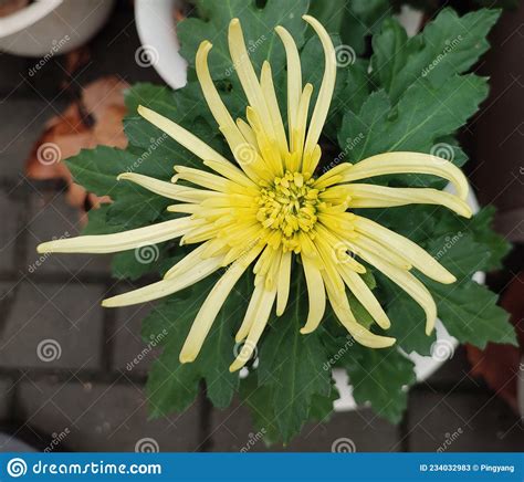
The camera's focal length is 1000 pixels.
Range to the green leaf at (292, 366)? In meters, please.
about 0.376 meters
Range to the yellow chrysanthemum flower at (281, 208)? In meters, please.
about 0.344 meters
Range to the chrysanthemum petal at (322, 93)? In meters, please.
about 0.330 meters
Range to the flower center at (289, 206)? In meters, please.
about 0.344 meters
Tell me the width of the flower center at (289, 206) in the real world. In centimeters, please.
about 2.5 centimeters
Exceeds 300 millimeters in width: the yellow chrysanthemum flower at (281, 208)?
no
